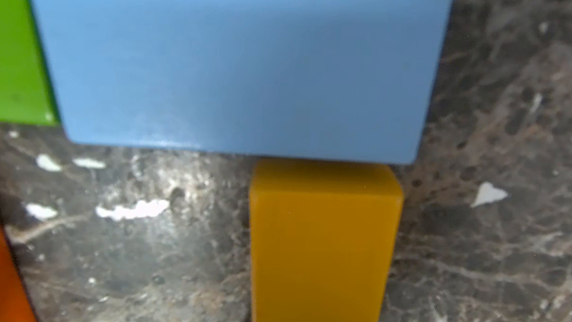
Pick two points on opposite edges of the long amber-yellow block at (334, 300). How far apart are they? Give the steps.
Real size ≈ 2.9 cm
Opposite edges: (251, 300), (382, 300)
Apparent size = 382 - 251 = 131 px
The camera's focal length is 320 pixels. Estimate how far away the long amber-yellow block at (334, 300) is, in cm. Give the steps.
Depth = focal length × real size / apparent size = 320 × 2.9 / 131 = 7.1 cm
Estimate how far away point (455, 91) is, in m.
0.067
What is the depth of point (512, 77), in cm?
6.6
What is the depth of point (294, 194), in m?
0.060
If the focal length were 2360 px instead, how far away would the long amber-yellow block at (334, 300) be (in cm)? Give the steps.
Depth = focal length × real size / apparent size = 2360 × 2.9 / 131 = 52.2 cm
